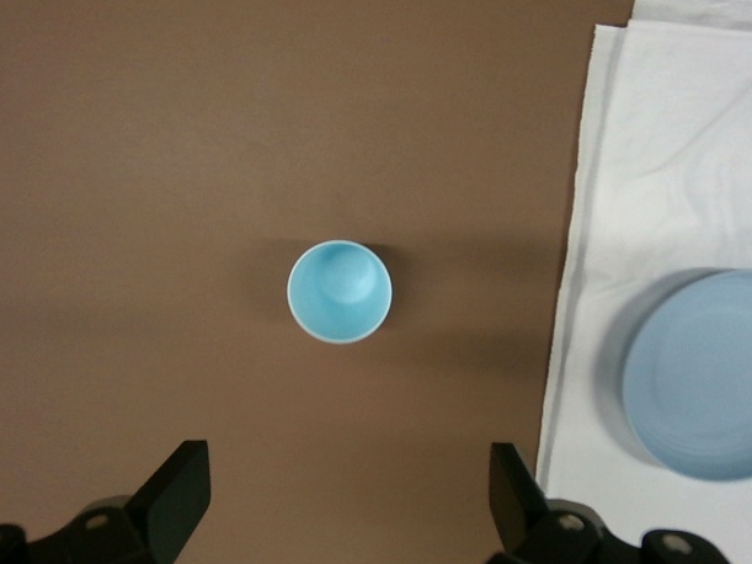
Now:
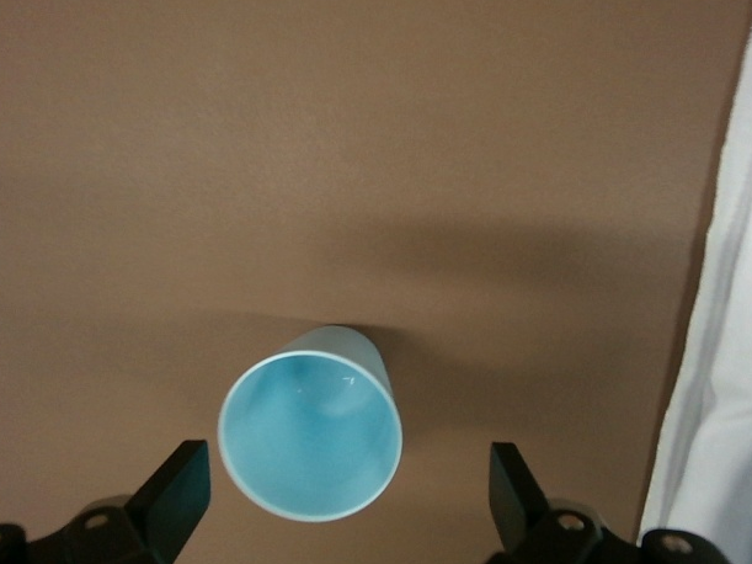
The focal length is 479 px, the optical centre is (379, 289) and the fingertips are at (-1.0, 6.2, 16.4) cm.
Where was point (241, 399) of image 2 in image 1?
[297, 279]
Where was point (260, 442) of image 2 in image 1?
[308, 308]
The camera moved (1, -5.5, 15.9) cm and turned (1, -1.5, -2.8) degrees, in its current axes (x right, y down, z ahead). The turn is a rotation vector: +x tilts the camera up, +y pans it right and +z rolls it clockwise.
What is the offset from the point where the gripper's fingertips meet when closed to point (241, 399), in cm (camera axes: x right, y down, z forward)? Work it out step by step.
Match in image 1: (297, 279)
Lens distortion: small
With the camera's turn undone = (297, 279) rotated by (-1, 1.5, 2.8) degrees = (310, 284)
Parallax in y = 284 - 399 = -115 px
Pixels from centre = 284 - 289 = -5 px
Depth = (focal length · move down - pixels from centre · move ahead) / parallax = (479 · (-5.5) - (-5) · 15.9) / (-115) = (-2634.5 - (-79.5)) / (-115) = -2555 / (-115) = 22.2 cm
Right of the camera = (x - centre x) · depth / focal length = (241 - 379) · 22.2 / 479 = -6.4 cm
Down from the camera = (y - centre y) · depth / focal length = (399 - 289) · 22.2 / 479 = 5.1 cm
From the fingertips = (right, down, depth) - fingertips = (-6.4, 5.1, 22.2) - (-1.0, 6.2, 16.4) = (-5.4, -1.1, 5.8) cm
Between the fingers? no
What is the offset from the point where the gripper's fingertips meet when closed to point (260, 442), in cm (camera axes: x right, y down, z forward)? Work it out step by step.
Match in image 1: (308, 308)
Lens distortion: small
With the camera's turn undone = (308, 308) rotated by (-1, 1.5, 2.8) degrees = (320, 313)
Parallax in y = 313 - 442 = -129 px
Pixels from centre = 313 - 289 = 24 px
Depth = (focal length · move down - pixels from centre · move ahead) / parallax = (479 · (-5.5) - 24 · 15.9) / (-129) = (-2634.5 - 381.6) / (-129) = -3016.1 / (-129) = 23.4 cm
Right of the camera = (x - centre x) · depth / focal length = (260 - 379) · 23.4 / 479 = -5.8 cm
Down from the camera = (y - centre y) · depth / focal length = (442 - 289) · 23.4 / 479 = 7.5 cm
From the fingertips = (right, down, depth) - fingertips = (-5.8, 7.5, 23.4) - (-1.0, 6.2, 16.4) = (-4.8, 1.3, 7.0) cm
Between the fingers? no
